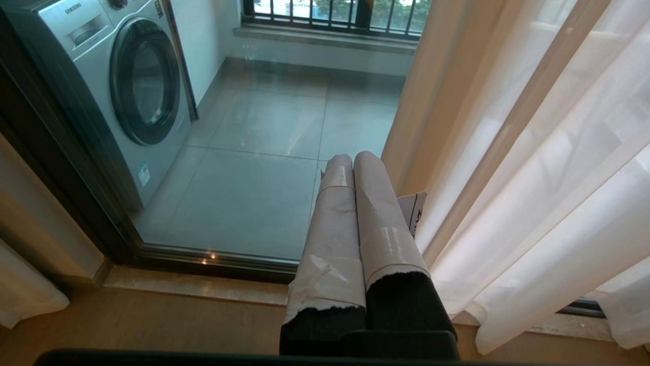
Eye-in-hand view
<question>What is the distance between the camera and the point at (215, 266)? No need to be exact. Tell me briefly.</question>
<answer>Maybe 123 cm.</answer>
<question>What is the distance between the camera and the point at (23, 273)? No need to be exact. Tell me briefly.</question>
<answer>Maybe 101 cm.</answer>
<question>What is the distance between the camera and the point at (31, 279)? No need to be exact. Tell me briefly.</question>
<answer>Maybe 104 cm.</answer>
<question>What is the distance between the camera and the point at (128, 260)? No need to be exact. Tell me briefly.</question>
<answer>Maybe 122 cm.</answer>
